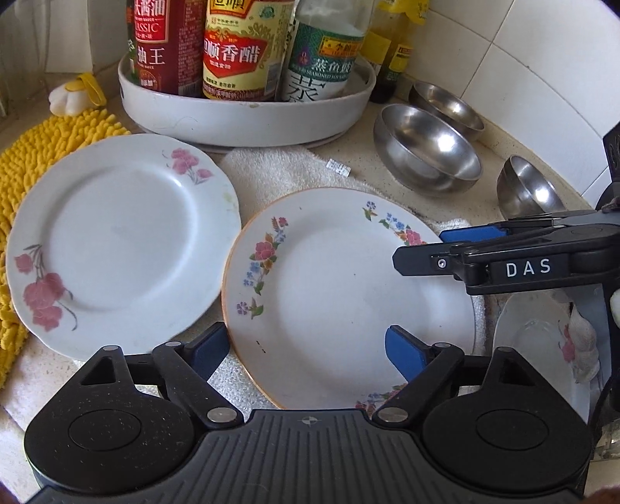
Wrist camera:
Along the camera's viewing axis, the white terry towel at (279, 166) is 23 cm out.
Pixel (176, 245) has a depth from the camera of 17 cm.
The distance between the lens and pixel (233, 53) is 16 cm.
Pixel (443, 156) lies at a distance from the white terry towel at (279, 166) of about 17 cm.
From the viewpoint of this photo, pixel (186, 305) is 15 cm away.
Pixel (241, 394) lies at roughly 14 cm from the camera.
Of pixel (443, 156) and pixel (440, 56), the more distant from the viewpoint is pixel (440, 56).
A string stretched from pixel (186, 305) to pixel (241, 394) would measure 6 cm.
